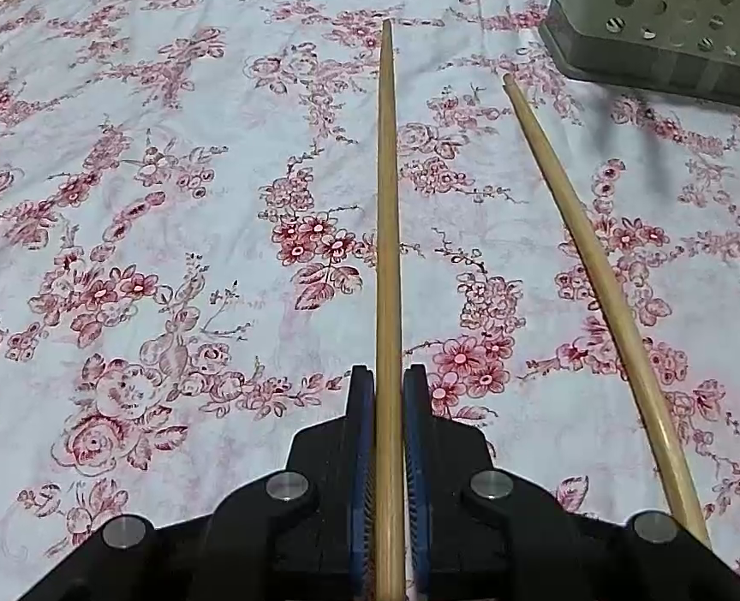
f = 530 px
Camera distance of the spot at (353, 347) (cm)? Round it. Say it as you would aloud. Fourteen centimetres
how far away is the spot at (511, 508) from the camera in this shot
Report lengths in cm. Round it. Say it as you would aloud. Seven centimetres
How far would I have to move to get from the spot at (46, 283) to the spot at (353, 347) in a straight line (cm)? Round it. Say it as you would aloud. Ten centimetres
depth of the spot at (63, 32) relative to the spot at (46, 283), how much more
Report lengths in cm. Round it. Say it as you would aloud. Nine centimetres
